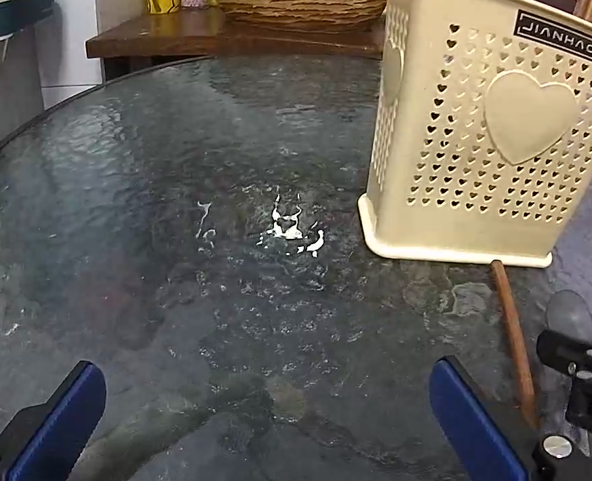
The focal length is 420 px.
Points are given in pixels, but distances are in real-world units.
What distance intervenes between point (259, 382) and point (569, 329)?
0.181m

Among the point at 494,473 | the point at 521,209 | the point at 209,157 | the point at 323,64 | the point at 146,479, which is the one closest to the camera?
the point at 494,473

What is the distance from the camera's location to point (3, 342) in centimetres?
16.4

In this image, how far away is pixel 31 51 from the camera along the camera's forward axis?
0.693 m

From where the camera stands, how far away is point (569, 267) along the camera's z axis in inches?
9.78

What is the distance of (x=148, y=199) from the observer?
265 mm

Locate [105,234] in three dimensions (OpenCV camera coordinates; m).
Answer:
(-0.115, -0.004, 0.234)

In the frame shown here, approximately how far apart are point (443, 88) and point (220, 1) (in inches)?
27.74

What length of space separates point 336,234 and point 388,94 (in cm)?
8.9

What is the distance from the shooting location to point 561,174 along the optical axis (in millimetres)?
200

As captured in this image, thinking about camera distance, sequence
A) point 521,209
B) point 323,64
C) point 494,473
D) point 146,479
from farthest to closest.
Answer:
point 323,64
point 521,209
point 146,479
point 494,473

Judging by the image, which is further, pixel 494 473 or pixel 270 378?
pixel 270 378

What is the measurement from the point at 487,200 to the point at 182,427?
0.623 ft

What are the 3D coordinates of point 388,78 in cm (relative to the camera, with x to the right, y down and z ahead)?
(5.0, -8.6, 20.7)

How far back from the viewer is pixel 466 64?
164 mm

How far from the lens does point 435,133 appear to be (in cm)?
18.7

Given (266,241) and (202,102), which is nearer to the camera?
(266,241)

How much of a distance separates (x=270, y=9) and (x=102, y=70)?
37.8 centimetres

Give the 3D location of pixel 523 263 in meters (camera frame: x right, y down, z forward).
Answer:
(0.147, 0.014, 0.240)

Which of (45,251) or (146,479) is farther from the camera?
(45,251)

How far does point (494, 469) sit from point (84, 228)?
0.246 metres

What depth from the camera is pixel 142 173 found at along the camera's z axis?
0.291 meters

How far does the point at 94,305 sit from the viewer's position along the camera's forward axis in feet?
0.628
